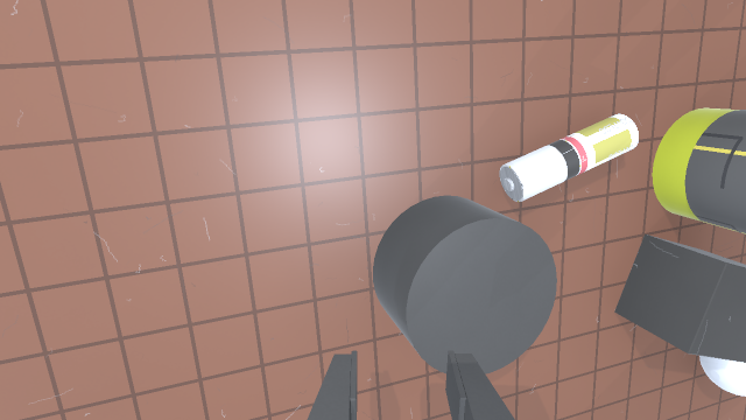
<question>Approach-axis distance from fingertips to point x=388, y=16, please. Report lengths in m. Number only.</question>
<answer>0.051</answer>
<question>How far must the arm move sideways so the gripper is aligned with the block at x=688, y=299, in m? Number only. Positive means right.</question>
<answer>0.111</answer>
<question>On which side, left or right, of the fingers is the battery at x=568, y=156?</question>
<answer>right</answer>
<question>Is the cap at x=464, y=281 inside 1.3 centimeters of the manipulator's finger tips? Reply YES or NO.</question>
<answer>NO</answer>
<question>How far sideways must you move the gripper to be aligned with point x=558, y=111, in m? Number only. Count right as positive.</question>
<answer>0.061</answer>
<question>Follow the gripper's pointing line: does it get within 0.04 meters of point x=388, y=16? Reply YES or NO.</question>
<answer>NO</answer>
